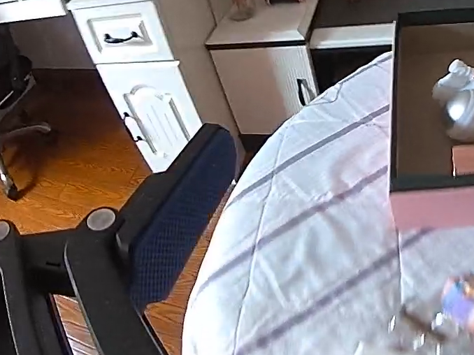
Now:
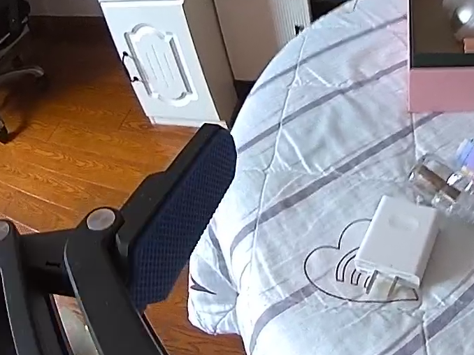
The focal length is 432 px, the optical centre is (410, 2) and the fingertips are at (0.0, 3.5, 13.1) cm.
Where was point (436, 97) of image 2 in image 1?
[424, 216]
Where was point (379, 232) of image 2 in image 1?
out of view
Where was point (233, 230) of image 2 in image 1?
out of view
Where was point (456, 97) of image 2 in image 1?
[446, 214]
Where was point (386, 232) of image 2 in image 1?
out of view
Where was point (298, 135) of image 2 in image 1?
[274, 262]
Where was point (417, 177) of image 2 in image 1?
[399, 323]
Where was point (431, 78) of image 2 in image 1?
[415, 202]
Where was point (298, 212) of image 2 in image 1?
[275, 351]
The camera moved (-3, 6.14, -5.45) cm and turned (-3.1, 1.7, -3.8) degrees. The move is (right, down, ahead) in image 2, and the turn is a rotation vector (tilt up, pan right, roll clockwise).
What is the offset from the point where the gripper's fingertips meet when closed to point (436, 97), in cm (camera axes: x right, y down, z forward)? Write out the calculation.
Same point in image 1: (424, 216)
Lens distortion: too large to triangulate
Estimated depth ~ 34.6 cm
Right of the camera = (x - centre x) * depth / focal length = (436 - 410) * 34.6 / 432 = 2.1 cm
Down from the camera = (y - centre y) * depth / focal length = (97 - 2) * 34.6 / 432 = 7.6 cm
From the fingertips = (right, down, depth) - fingertips = (2.1, 7.6, 34.6) - (0.0, 3.5, 13.1) = (2.1, 4.1, 21.5) cm
Between the fingers? no
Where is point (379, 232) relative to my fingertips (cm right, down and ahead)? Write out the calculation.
Same point in image 1: out of view, so can't triangulate
Estimated depth ~ 23.1 cm
Right of the camera ~ -1.8 cm
Down from the camera ~ 13.7 cm
From the fingertips = (right, down, depth) - fingertips = (-1.8, 13.7, 23.1) - (0.0, 3.5, 13.1) = (-1.8, 10.2, 10.0) cm
Between the fingers? no
